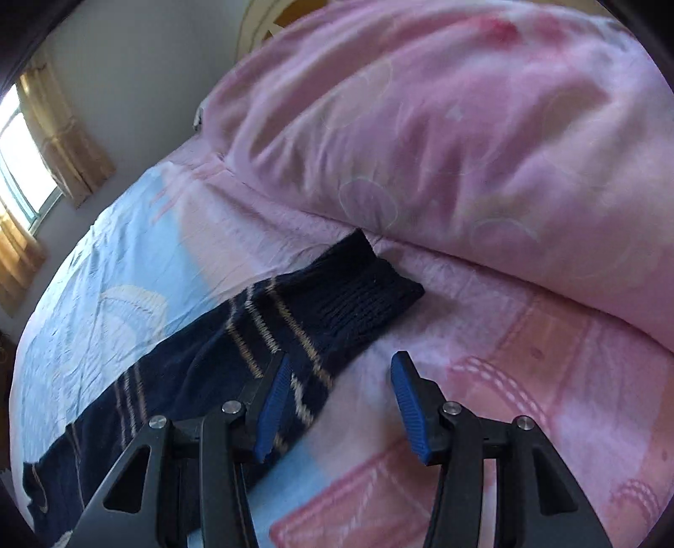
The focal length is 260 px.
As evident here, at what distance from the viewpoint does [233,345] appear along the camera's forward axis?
0.148 m

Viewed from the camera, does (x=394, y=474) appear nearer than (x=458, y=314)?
Yes

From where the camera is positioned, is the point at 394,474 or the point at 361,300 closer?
the point at 394,474

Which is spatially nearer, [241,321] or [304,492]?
[304,492]

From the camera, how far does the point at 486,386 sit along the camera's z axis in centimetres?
9.8

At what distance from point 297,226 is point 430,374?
15.6cm

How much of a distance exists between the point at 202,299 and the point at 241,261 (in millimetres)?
44

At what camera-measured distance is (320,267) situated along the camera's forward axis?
0.552 ft

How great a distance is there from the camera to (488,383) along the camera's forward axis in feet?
0.324

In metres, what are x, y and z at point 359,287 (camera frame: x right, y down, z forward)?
(0.014, 0.008, 0.157)

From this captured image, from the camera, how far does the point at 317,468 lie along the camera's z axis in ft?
0.316

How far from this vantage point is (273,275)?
0.583 feet

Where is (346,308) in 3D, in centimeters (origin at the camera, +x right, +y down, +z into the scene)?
(0.6, 2.0, 14.9)

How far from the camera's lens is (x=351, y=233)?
0.176 metres

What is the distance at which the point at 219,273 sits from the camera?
0.197 metres

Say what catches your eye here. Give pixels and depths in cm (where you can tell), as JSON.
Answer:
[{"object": "ribbed sleeve cuff", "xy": [362, 287], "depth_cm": 15.7}, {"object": "pink pillow", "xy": [463, 126]}]

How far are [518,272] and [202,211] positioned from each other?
0.313 meters

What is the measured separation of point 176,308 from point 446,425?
211mm
